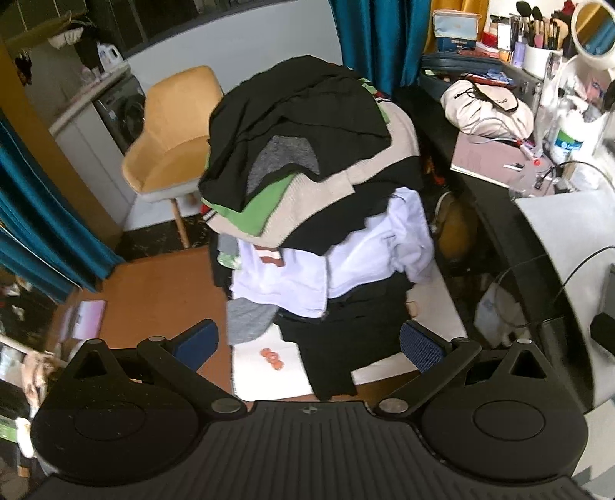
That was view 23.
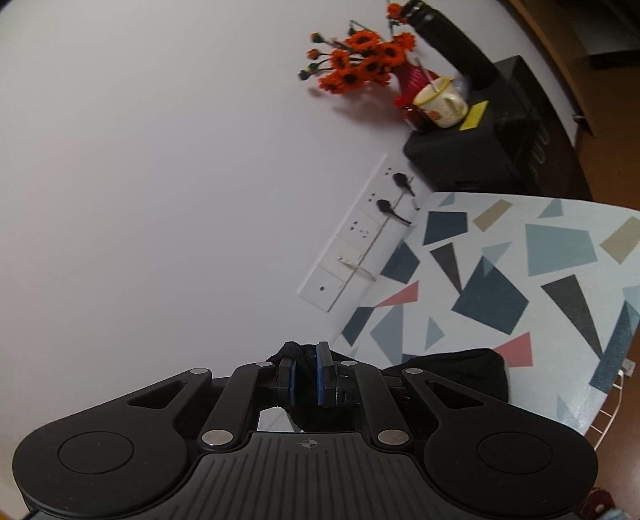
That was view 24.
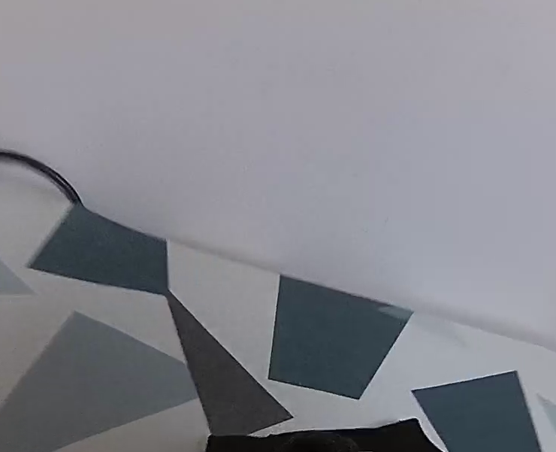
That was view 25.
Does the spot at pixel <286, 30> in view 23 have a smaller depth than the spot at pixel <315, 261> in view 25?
No.
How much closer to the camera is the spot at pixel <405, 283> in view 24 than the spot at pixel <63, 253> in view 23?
18.3 in.
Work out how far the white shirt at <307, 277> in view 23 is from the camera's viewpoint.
~22.5 in.
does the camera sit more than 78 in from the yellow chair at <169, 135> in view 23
No.
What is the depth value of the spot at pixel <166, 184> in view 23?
~43.4 in.
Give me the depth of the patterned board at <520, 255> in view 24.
~15.1 in.
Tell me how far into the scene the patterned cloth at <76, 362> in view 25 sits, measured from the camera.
~12.6 in.
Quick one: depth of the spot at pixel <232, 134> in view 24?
~23.1 in.
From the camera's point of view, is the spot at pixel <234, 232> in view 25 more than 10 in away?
Yes.
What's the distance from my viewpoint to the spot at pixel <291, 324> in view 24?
~28.5 in.
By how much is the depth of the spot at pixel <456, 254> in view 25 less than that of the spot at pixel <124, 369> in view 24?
7.9 in.
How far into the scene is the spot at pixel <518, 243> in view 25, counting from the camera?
~16.5 in.
